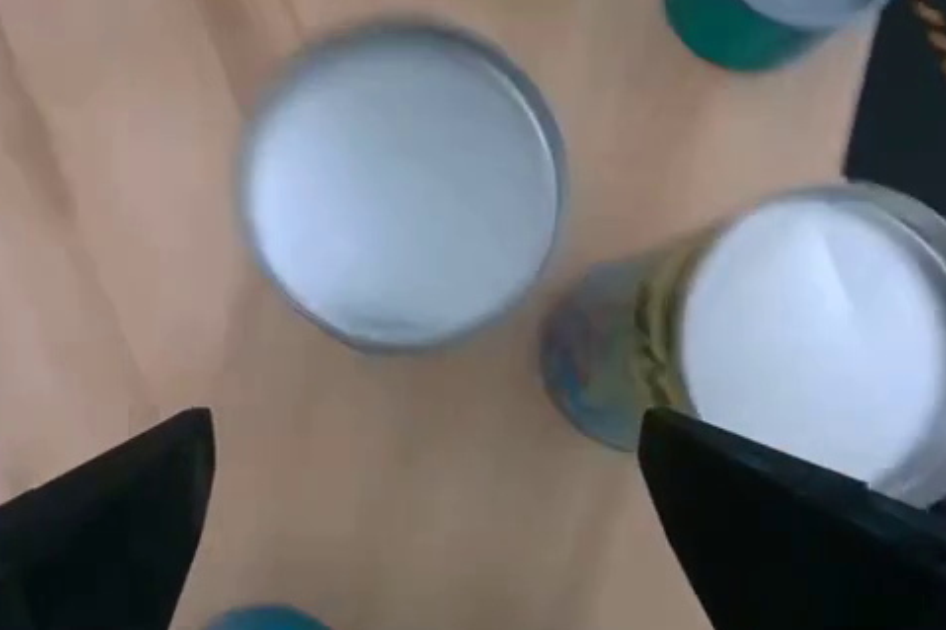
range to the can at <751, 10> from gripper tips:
19 centimeters
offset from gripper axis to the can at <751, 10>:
11 centimeters to the right / 8 centimeters up
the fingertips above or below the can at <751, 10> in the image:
below
